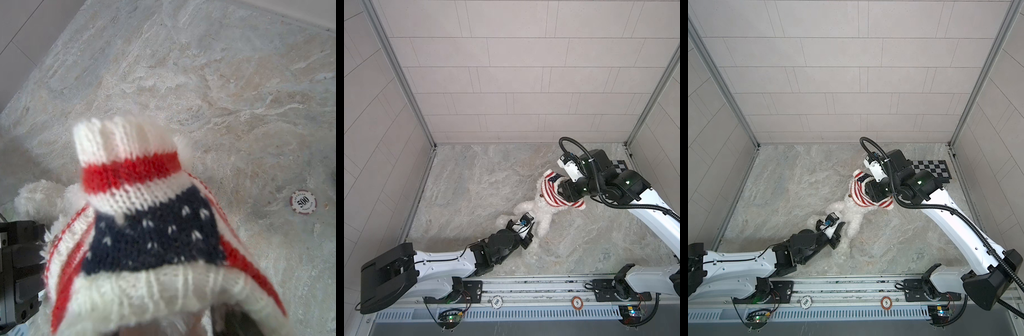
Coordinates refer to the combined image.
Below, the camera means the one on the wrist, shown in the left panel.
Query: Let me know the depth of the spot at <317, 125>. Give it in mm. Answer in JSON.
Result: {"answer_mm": 365}
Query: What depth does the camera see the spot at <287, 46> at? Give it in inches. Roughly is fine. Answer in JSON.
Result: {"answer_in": 17}
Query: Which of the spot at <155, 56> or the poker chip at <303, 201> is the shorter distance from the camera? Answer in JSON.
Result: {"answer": "poker chip at <303, 201>"}
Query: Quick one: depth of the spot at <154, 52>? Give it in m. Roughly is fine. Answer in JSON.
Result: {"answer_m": 0.49}
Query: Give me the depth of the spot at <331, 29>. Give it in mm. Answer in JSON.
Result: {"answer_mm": 425}
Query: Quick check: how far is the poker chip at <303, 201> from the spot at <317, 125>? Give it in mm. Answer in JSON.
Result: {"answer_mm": 140}
